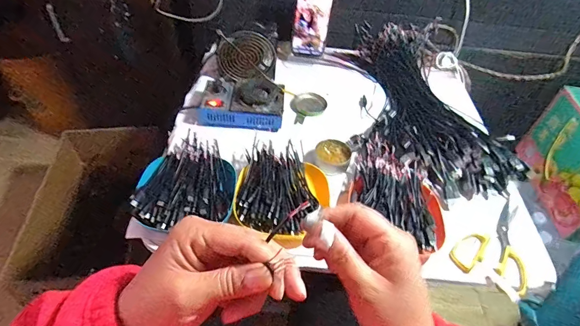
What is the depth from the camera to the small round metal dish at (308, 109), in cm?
70.5
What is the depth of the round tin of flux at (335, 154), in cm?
60.8
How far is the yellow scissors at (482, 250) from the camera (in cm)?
53.2
